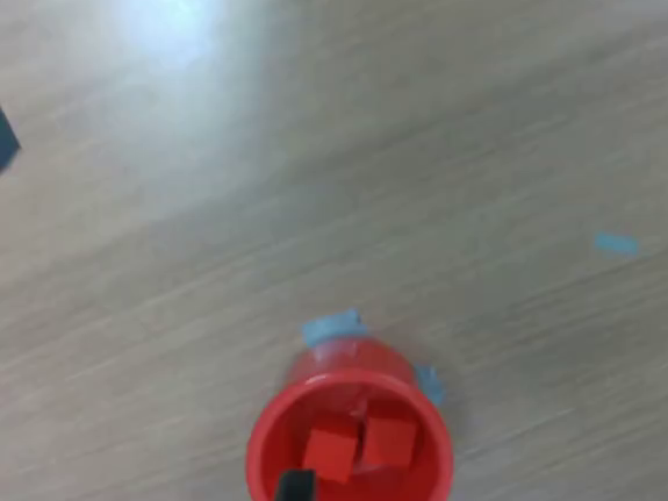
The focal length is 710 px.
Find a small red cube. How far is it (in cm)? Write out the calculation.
Position in the image: (334, 432)
Edge pixels: (308, 441), (356, 452)
Apparent span = √((356 − 308)² + (452 − 441)²) = 49 px
Real span ≈ 2.6 cm
Depth = focal length × real span / apparent span = 710 × 2.6 / 49 = 37.7 cm
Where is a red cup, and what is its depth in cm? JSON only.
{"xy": [337, 374], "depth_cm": 32.1}
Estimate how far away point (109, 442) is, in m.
0.402
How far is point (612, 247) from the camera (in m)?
0.385
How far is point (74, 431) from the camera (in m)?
0.400
